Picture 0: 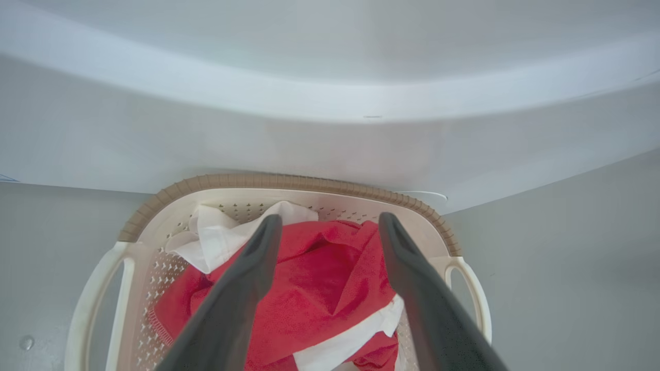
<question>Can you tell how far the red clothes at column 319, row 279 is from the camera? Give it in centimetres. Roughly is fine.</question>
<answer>20 cm</answer>
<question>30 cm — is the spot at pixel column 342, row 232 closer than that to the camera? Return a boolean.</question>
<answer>true</answer>
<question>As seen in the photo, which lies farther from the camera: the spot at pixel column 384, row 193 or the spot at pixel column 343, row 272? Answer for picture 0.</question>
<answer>the spot at pixel column 384, row 193</answer>
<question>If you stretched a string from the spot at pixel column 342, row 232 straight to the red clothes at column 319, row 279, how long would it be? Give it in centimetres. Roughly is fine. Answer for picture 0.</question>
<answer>4 cm</answer>
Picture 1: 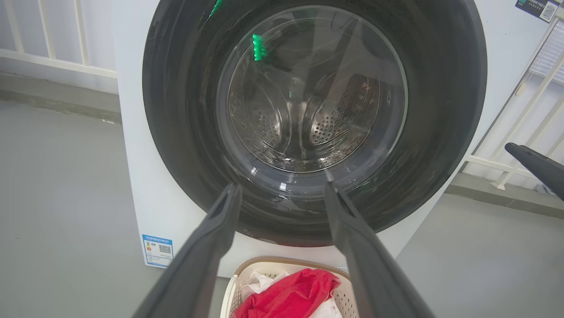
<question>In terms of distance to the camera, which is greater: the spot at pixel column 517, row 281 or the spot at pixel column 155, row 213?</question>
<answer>the spot at pixel column 517, row 281</answer>
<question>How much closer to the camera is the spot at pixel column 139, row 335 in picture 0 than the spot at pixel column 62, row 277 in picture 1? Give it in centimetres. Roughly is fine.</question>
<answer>24 cm</answer>
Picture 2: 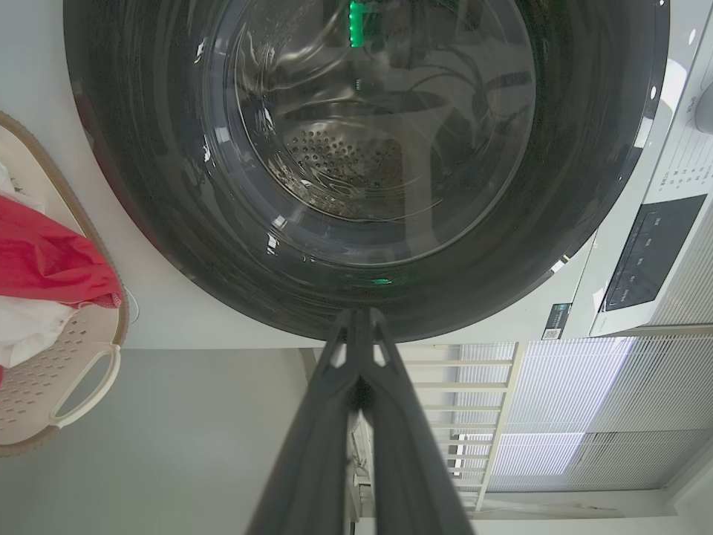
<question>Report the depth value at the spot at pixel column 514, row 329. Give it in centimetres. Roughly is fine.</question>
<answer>44 cm</answer>
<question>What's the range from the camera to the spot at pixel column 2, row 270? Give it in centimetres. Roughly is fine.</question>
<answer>33 cm</answer>
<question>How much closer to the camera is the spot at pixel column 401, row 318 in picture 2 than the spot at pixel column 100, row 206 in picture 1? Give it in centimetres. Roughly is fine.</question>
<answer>20 cm</answer>
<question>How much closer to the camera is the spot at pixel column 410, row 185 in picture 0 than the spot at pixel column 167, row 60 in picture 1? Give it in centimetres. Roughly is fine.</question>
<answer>5 cm</answer>
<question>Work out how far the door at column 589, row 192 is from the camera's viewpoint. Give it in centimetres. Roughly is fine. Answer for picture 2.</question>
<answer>31 cm</answer>
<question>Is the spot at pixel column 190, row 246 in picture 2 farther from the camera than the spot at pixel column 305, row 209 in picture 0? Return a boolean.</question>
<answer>true</answer>
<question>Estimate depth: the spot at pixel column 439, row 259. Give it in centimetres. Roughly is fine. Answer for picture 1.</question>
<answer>90 cm</answer>
